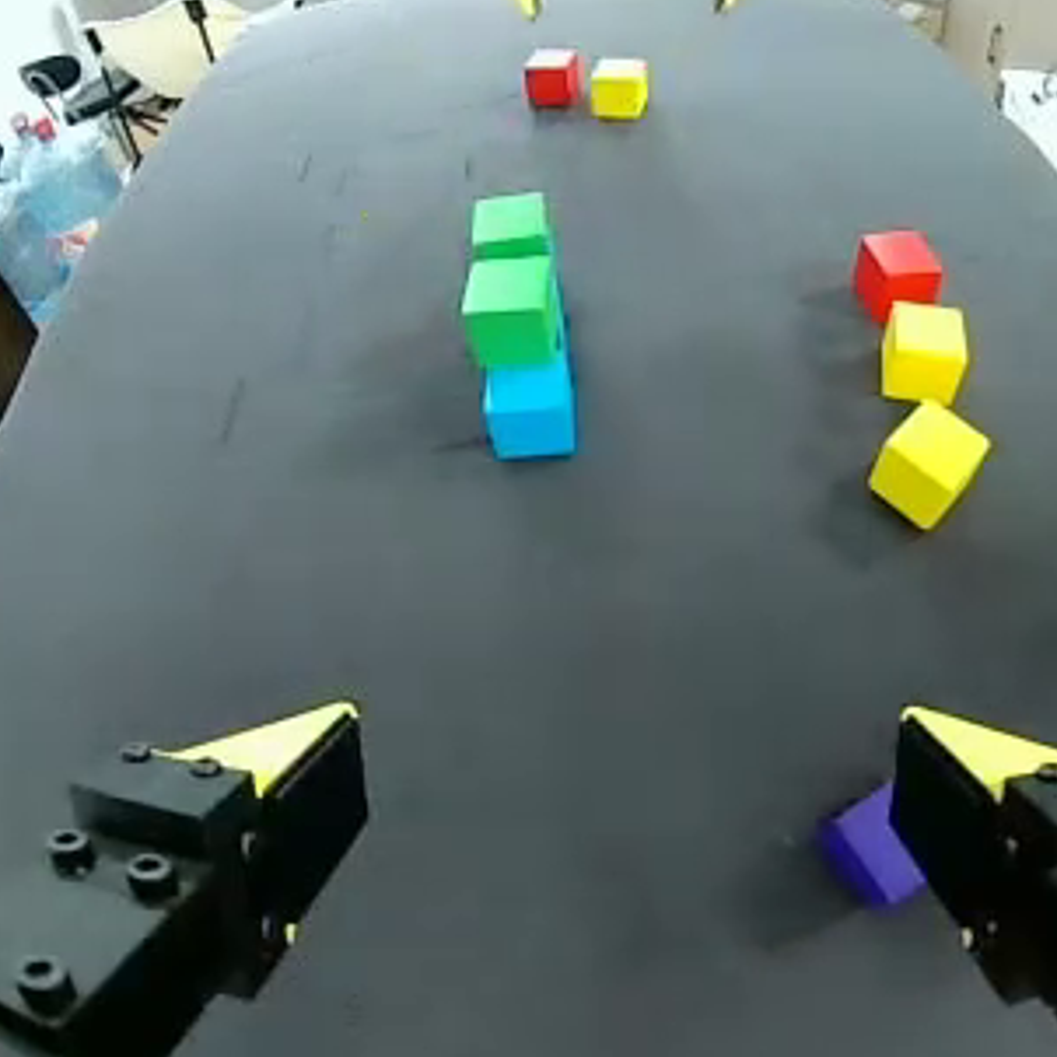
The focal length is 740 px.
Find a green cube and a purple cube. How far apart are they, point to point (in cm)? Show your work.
Green cube: pixel (509, 309), depth ~ 25.6 cm
Purple cube: pixel (859, 838), depth ~ 17.3 cm
Difference in the image plane ~ 18.7 cm
Depth difference = 25.6 - 17.3 = 8.3 cm
Distance = sqrt(difference in the image plane**2 + depth difference**2) = sqrt(18.7**2 + 8.3**2) = 20.5 cm
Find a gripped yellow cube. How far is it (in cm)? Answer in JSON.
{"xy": [617, 82], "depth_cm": 42.9}
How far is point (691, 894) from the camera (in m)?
0.19
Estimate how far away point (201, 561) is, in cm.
26.7
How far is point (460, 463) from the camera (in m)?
0.29
